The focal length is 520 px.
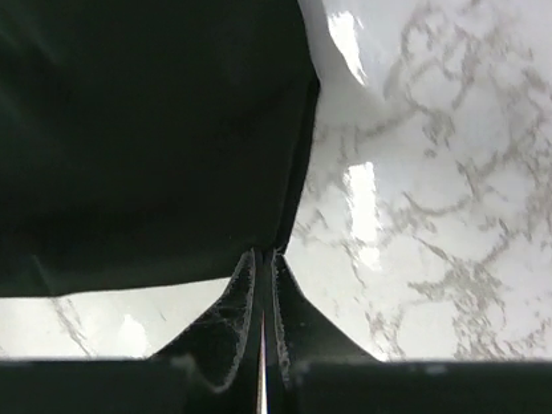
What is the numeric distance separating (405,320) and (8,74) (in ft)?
0.74

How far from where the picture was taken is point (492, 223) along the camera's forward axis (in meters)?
0.18

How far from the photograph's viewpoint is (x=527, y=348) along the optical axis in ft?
0.64

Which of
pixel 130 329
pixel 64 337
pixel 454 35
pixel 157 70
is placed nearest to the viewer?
pixel 454 35

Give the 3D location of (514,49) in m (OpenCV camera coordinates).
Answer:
(0.075, -0.049, 0.161)

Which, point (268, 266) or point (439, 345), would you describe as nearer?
point (268, 266)

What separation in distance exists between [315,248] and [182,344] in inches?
5.62

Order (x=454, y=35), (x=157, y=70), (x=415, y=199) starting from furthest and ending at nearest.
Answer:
(x=157, y=70) → (x=415, y=199) → (x=454, y=35)

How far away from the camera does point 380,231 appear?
207 millimetres

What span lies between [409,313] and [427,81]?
95mm

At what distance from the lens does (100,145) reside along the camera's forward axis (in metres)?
0.25

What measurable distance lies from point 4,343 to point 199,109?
27.4 centimetres

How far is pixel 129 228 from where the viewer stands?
242mm

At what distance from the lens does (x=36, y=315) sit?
346 mm

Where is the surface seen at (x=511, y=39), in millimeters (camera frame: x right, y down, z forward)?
(74, -53, 161)

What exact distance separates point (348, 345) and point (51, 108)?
0.722 feet

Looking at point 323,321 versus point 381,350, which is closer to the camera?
point 323,321

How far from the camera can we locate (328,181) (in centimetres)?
20.9

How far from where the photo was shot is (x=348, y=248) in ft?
0.71

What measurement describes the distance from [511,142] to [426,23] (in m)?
0.05

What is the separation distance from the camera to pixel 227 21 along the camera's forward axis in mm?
197

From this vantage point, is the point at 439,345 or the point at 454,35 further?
the point at 439,345

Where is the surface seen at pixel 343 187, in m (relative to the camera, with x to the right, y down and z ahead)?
(0.027, -0.008, 0.207)
